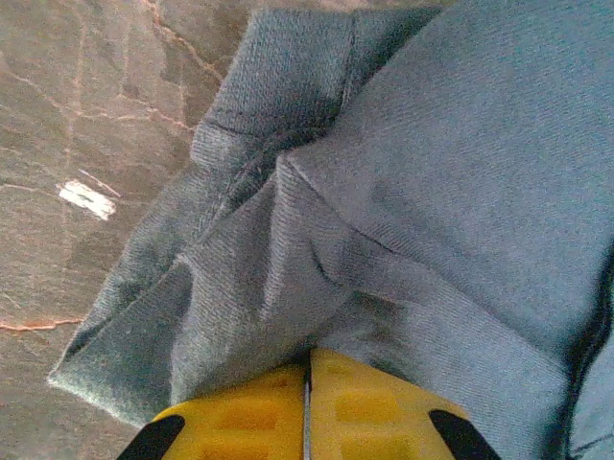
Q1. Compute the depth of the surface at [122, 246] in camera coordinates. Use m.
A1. Around 0.081 meters

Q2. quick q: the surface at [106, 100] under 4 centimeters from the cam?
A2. No

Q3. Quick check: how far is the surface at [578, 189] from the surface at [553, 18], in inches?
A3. Around 1.4 inches

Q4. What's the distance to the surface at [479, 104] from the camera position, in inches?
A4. Around 2.9 inches

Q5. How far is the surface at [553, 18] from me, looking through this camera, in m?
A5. Around 0.071 meters

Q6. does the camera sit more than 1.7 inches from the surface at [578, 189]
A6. Yes

